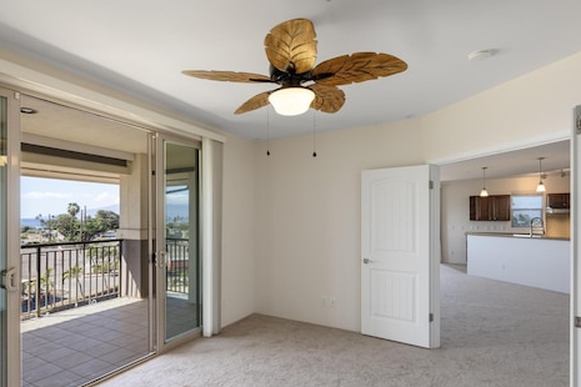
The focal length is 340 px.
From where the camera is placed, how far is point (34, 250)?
4682mm

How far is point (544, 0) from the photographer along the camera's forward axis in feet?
6.34

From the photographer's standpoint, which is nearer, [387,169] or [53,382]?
[53,382]

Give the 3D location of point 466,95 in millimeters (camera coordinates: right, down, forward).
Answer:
(1595, -884, 3355)

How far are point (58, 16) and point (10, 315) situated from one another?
194 centimetres

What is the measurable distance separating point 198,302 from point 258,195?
1.75m

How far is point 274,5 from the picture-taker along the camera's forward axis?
186cm

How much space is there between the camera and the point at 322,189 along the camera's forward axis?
15.1 ft

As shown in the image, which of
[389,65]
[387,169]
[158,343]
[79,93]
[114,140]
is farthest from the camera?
[114,140]

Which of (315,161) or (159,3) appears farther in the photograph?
(315,161)

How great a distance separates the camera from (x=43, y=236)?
5.02 meters

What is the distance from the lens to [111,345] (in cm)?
362

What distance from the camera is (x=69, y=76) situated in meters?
2.54

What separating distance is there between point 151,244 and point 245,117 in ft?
5.55

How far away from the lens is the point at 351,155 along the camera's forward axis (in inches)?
174

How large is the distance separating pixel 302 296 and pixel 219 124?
2.50 meters

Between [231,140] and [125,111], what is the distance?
169 centimetres

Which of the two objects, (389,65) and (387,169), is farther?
(387,169)

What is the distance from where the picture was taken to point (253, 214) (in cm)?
495

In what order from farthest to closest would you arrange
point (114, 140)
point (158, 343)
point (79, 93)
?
point (114, 140) > point (158, 343) > point (79, 93)

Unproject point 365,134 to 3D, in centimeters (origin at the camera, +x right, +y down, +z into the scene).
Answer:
(90, -71, 436)

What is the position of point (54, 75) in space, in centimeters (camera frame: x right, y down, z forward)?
(-173, -86, 243)

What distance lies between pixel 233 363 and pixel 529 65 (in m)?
3.48
